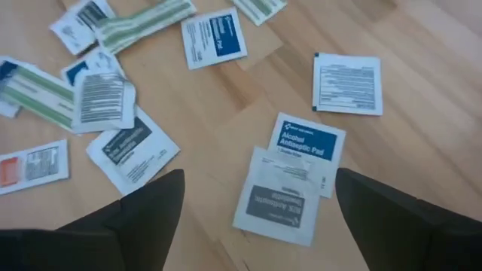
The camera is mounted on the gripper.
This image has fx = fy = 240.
**lateral offset of the blue-printed alcohol pad packet at pixel (x=305, y=139) from the gripper fingers in mm? Answer in a sentence.**
Centering the tool tip on the blue-printed alcohol pad packet at pixel (x=305, y=139) calls for a sideways translation of 37 mm right.

**Along the direction of approach, how far does the blue-printed alcohol pad packet at pixel (x=305, y=139) lie ahead of the tips in mm? Answer in a sentence.**
The approach-axis offset between the TCP and the blue-printed alcohol pad packet at pixel (x=305, y=139) is 69 mm.

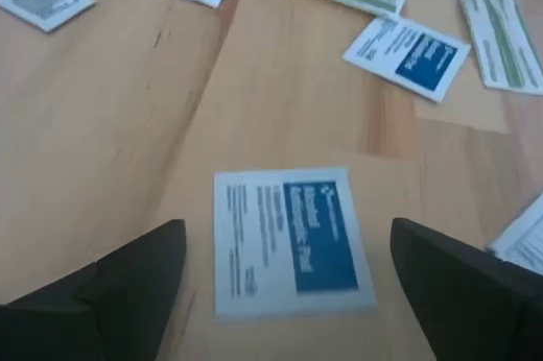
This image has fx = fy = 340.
**lateral offset of the thin white packet at pixel (x=399, y=49) from the gripper fingers in mm? Answer in a sentence.**
Centering the tool tip on the thin white packet at pixel (x=399, y=49) calls for a sideways translation of 61 mm right.

**Along the direction of approach, how far does the thin white packet at pixel (x=399, y=49) lie ahead of the tips in mm? Answer in a sentence.**
The approach-axis offset between the TCP and the thin white packet at pixel (x=399, y=49) is 85 mm.

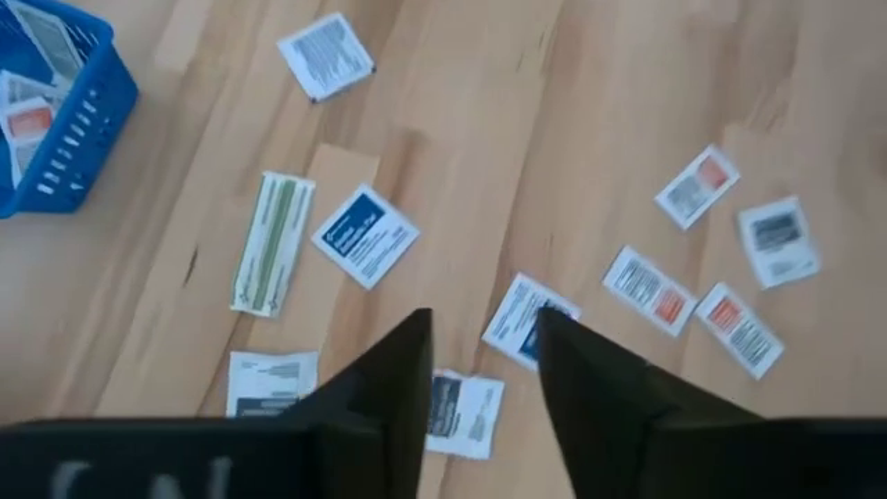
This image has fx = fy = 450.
**lateral offset of the blue bin at pixel (x=63, y=172) from the gripper fingers in mm? Answer in a sentence.**
Centering the tool tip on the blue bin at pixel (x=63, y=172) calls for a sideways translation of 218 mm left.

**Along the direction of approach, how far does the white packet at pixel (x=466, y=397) lie ahead of the tips in mm? Answer in a sentence.**
The approach-axis offset between the TCP and the white packet at pixel (x=466, y=397) is 135 mm.

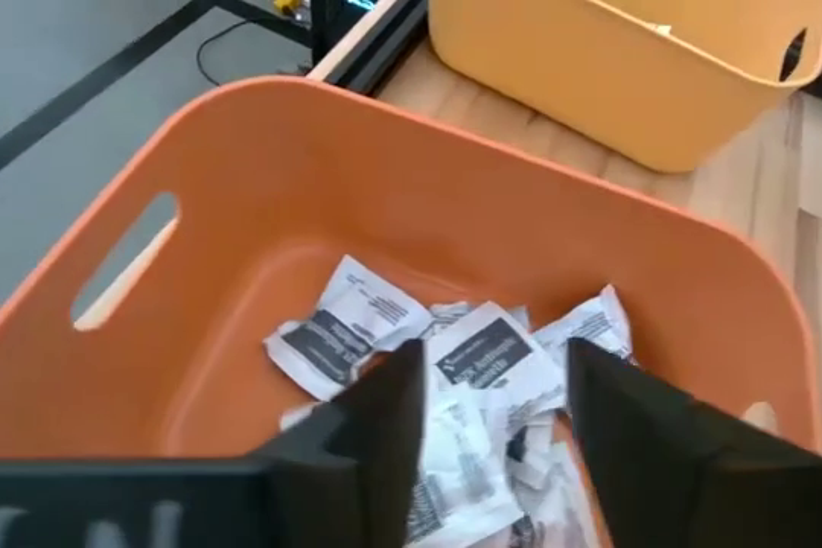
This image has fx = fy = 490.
**lateral offset of the yellow bin at pixel (x=658, y=90) from the gripper fingers in mm? Answer in a sentence.**
Centering the tool tip on the yellow bin at pixel (x=658, y=90) calls for a sideways translation of 88 mm right.

**Along the direction of approach, how far does the orange bin at pixel (x=306, y=174) lie ahead of the tips in mm? Answer in a sentence.**
The approach-axis offset between the TCP and the orange bin at pixel (x=306, y=174) is 92 mm.

